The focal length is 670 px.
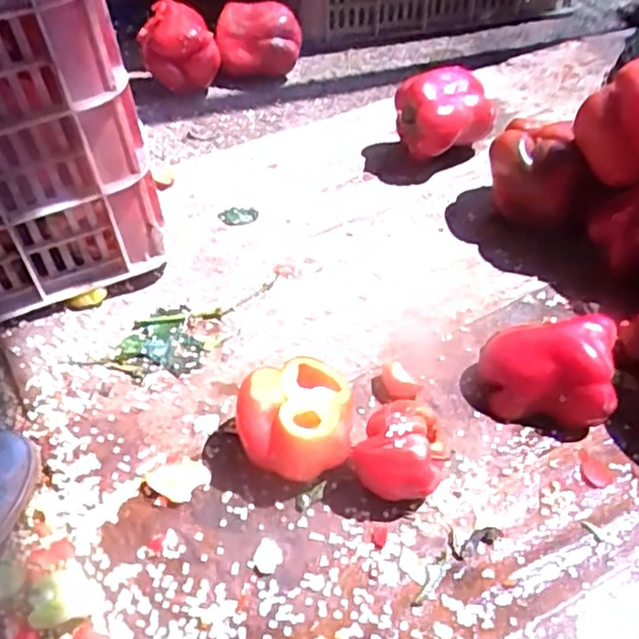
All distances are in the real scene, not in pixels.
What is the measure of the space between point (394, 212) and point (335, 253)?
0.097 meters

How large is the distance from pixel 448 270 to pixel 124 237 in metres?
0.324

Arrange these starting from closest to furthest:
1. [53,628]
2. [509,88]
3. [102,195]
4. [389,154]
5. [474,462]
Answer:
[53,628]
[474,462]
[102,195]
[389,154]
[509,88]

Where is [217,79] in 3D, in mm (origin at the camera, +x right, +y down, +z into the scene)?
(-156, -365, 1019)

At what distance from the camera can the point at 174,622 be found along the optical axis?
0.448 m

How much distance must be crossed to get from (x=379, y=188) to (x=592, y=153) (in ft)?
0.792

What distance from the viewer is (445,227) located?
74.5 centimetres

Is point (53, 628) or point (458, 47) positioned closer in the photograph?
point (53, 628)

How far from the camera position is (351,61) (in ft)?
3.363

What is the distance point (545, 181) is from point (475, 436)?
0.936 feet

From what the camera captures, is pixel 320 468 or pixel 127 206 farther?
pixel 127 206

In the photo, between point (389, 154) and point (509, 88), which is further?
point (509, 88)

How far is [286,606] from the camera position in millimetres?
454

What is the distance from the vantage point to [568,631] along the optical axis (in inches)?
17.26

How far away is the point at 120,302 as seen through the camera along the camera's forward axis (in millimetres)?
658

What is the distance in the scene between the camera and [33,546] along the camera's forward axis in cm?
50.1

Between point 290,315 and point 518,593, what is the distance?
0.313 meters

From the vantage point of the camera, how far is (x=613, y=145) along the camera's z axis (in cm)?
61.9

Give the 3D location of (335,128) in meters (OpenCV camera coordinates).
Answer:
(0.022, -0.253, 0.889)

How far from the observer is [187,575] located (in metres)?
0.472

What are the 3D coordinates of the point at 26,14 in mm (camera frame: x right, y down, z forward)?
(-207, -215, 473)

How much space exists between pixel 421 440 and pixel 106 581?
0.798ft

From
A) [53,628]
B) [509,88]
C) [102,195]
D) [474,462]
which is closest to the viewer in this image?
[53,628]
